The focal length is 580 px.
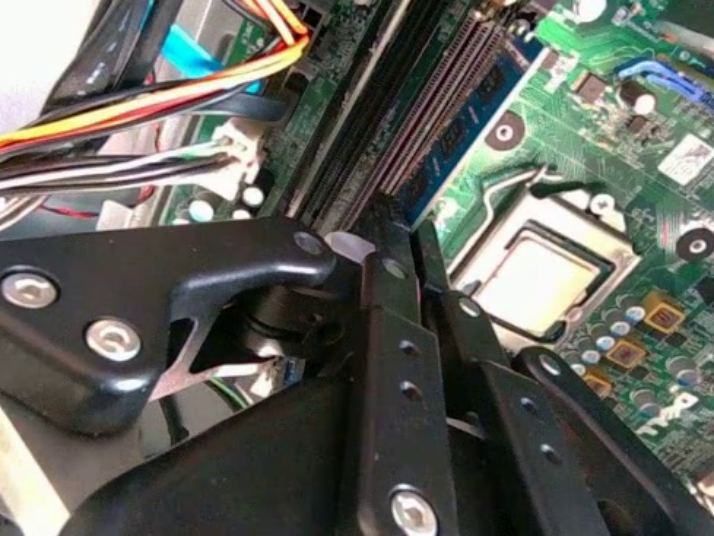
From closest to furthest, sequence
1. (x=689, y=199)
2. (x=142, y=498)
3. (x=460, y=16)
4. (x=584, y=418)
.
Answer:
(x=142, y=498) < (x=584, y=418) < (x=460, y=16) < (x=689, y=199)

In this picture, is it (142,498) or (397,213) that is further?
(397,213)

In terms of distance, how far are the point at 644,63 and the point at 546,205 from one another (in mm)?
48

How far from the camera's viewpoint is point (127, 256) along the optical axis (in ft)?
0.292

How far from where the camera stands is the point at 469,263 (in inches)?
7.46

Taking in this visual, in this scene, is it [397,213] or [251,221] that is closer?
[251,221]

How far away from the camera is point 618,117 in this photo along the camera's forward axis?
0.544 ft

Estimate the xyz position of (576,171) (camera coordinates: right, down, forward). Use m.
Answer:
(0.066, -0.029, 0.175)

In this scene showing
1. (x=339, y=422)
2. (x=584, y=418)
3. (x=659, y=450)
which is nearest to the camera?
(x=339, y=422)

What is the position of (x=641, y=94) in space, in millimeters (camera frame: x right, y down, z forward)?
(75, -46, 152)

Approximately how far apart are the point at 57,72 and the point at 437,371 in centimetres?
16.4

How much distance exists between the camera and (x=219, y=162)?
0.500ft

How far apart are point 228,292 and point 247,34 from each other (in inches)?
3.71

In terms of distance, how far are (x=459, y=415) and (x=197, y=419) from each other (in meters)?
0.184

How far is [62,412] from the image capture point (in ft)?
0.230

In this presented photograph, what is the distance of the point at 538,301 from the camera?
195 millimetres

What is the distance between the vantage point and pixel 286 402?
8.4cm

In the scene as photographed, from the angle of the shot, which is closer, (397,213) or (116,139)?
(397,213)

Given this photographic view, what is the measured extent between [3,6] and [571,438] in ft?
0.647

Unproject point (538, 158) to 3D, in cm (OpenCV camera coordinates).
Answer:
(5.4, -3.3, 17.4)

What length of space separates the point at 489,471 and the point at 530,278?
0.112m

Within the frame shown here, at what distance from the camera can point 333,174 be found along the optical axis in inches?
6.80

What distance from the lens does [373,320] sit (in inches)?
3.95
